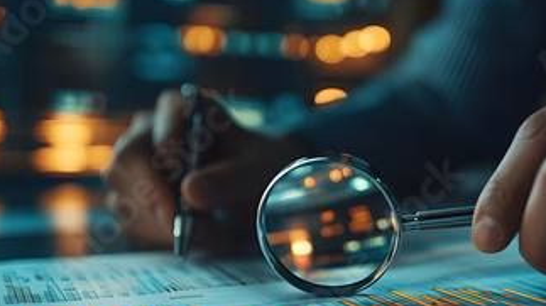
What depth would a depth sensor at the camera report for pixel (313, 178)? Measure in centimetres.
41.1 cm
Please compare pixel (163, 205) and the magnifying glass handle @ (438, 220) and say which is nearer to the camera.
the magnifying glass handle @ (438, 220)
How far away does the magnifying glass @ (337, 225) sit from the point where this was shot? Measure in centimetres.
40.8 cm
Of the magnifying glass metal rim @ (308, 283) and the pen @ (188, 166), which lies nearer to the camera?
the magnifying glass metal rim
